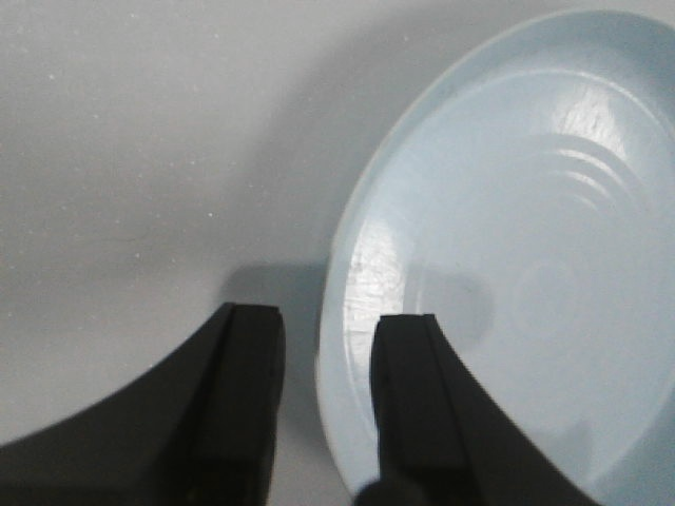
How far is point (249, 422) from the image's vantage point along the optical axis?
0.263ft

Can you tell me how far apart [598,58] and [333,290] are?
0.12m

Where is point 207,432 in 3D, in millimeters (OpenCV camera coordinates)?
(-20, 30, 78)

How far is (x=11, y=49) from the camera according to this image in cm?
12.5

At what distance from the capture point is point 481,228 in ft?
0.57

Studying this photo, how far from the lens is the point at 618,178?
190 mm

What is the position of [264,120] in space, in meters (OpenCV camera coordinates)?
(-0.021, -0.031, 0.148)

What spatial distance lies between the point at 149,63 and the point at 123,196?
0.04 metres

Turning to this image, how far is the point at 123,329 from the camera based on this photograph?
0.490ft

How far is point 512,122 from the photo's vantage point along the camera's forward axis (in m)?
0.17

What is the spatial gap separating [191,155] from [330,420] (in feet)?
0.30

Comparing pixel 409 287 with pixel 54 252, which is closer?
pixel 54 252

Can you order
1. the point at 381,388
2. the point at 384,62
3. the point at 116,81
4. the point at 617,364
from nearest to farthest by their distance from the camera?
the point at 381,388
the point at 116,81
the point at 384,62
the point at 617,364

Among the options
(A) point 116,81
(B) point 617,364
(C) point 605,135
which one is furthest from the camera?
(B) point 617,364

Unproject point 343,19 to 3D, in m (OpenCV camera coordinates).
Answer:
(0.001, -0.060, 0.148)

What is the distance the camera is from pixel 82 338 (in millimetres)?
146

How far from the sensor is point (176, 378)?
0.08 metres

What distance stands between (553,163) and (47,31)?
0.15m

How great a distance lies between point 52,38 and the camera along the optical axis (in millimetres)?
127

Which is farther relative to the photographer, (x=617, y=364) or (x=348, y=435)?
(x=617, y=364)

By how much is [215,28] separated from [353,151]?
0.169 ft

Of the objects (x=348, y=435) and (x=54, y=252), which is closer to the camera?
(x=54, y=252)
